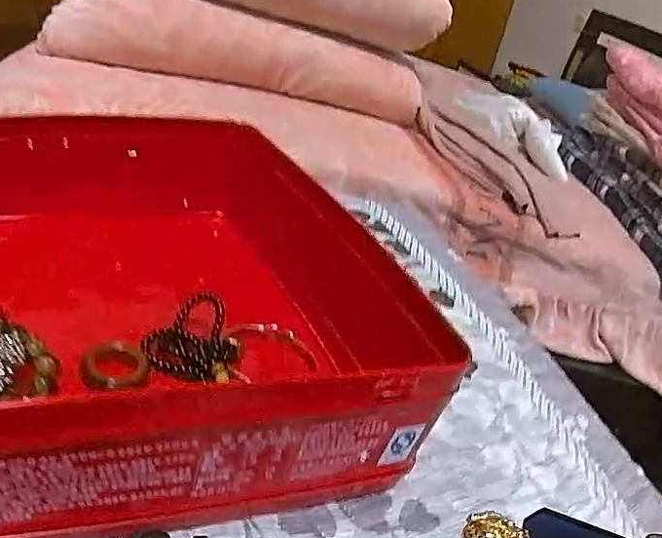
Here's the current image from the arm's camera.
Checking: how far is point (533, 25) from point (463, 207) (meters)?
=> My estimate is 2.756 m.
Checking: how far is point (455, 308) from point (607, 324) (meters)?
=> My estimate is 0.735 m.
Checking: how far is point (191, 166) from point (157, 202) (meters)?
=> My estimate is 0.031 m.
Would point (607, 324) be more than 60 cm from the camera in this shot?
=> yes
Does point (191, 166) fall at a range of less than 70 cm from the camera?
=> yes
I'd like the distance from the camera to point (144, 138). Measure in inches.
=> 13.3 in.
